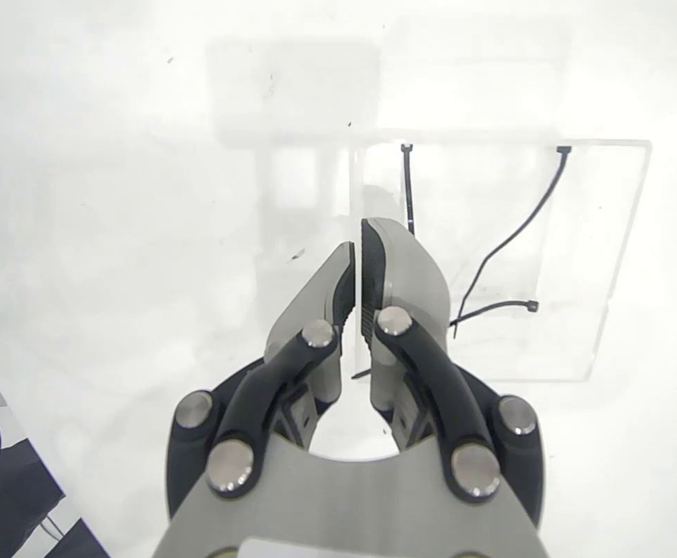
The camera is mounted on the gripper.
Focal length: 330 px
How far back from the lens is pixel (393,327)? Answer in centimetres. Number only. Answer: 7.7
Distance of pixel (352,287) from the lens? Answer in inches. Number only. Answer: 3.7
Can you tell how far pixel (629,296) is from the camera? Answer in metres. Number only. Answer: 0.163
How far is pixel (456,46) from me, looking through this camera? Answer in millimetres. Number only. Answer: 119
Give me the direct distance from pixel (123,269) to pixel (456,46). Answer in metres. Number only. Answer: 0.183
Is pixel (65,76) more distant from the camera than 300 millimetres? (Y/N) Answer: N
